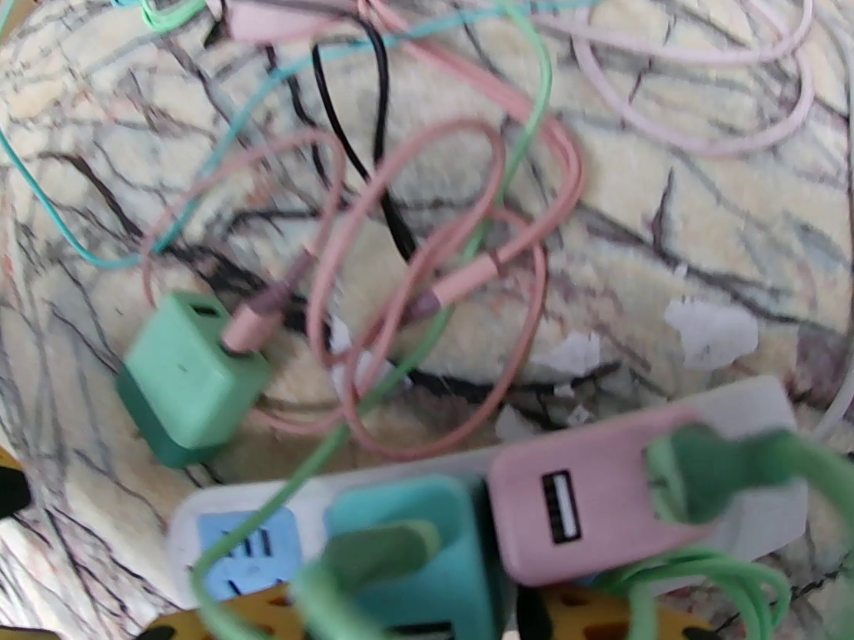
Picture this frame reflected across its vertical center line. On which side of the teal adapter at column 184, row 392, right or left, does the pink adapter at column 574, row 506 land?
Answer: left
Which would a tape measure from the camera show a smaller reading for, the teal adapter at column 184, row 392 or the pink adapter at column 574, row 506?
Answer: the pink adapter
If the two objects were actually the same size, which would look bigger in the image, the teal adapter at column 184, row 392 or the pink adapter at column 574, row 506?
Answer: the pink adapter
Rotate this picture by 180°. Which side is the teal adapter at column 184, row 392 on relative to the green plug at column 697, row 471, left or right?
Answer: right
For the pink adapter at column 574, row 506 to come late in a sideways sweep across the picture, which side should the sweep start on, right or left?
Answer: left
